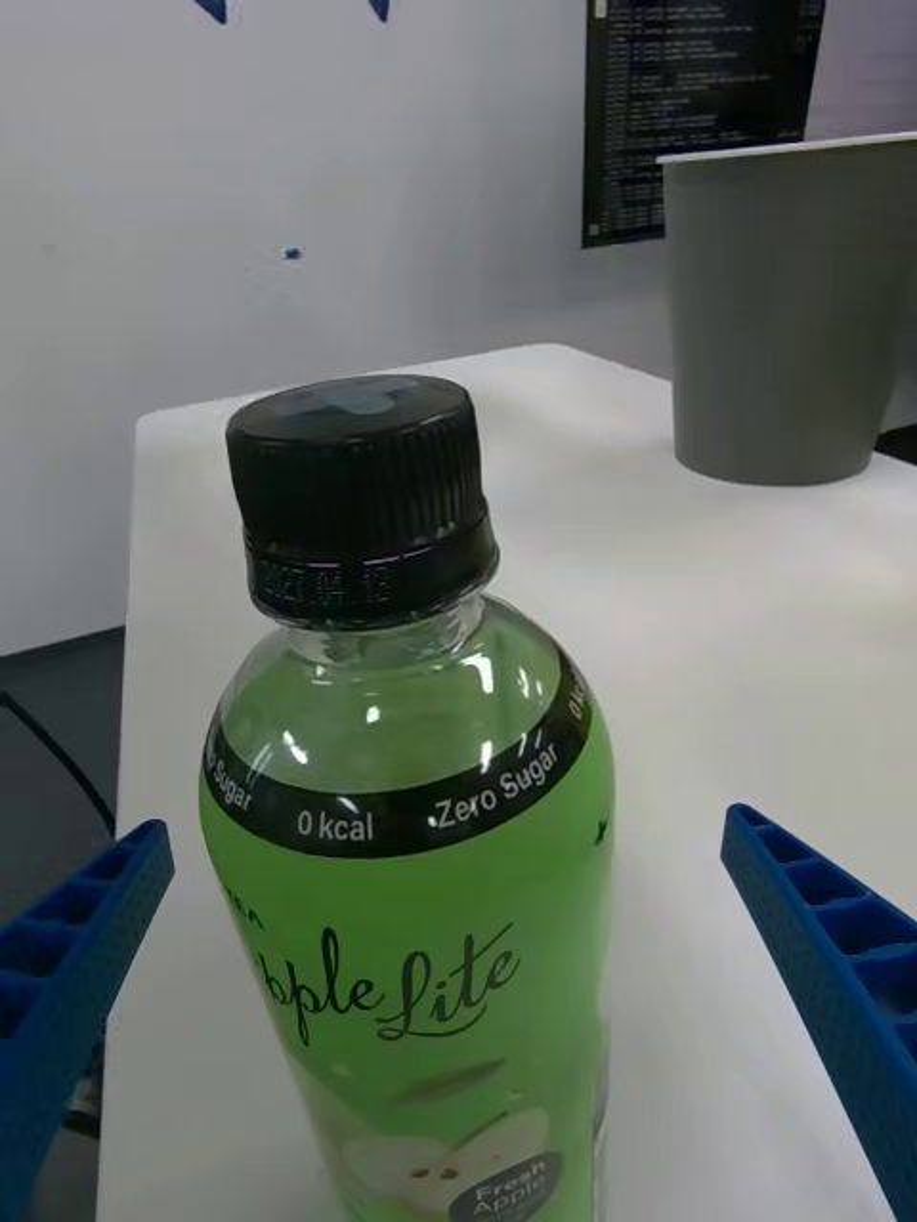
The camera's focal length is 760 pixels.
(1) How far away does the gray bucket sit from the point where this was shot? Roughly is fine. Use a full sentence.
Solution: The gray bucket is at a depth of 49 centimeters.
